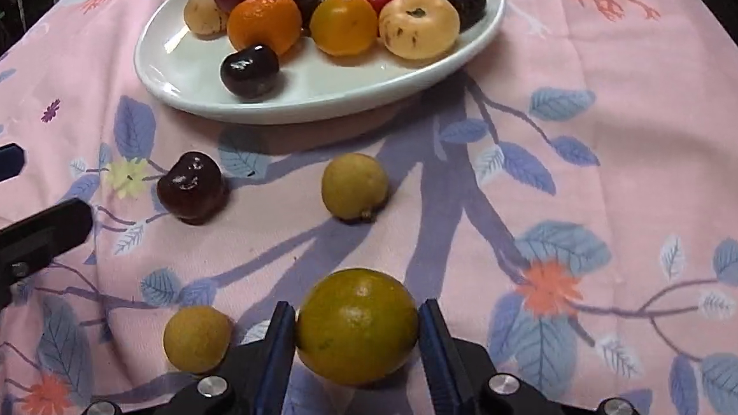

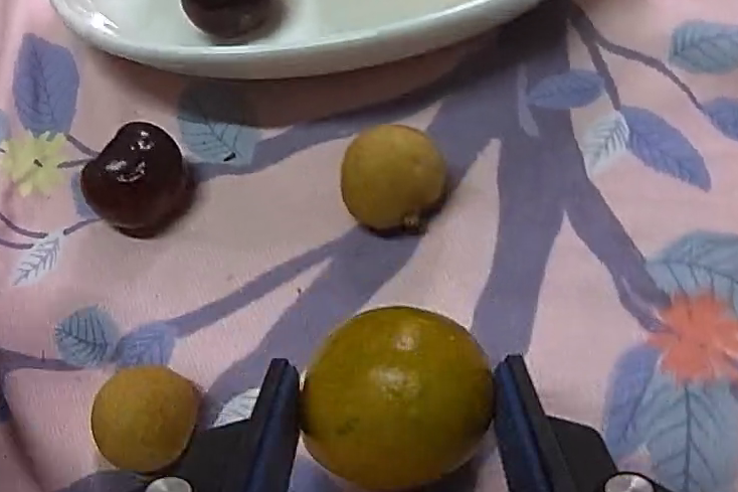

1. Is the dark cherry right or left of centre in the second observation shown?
Left
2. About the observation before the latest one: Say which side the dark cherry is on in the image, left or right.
Left
